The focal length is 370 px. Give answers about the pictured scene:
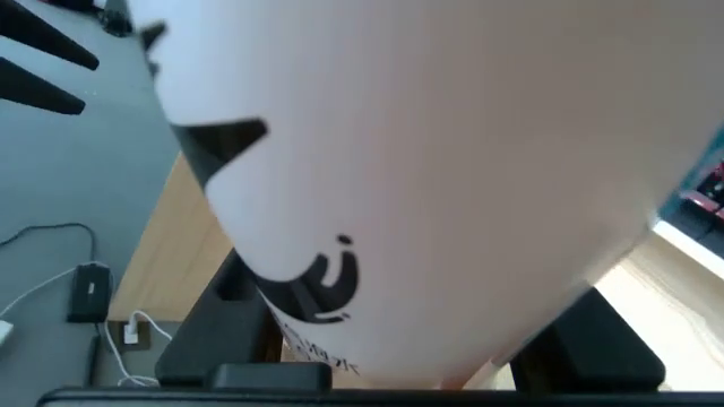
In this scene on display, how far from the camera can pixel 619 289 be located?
58.1 cm

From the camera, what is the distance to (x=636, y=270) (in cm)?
57.0

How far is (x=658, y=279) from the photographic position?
54.6cm

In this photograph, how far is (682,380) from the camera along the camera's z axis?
50.0 centimetres

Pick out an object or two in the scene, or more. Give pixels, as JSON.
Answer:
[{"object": "bottle", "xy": [453, 169]}]
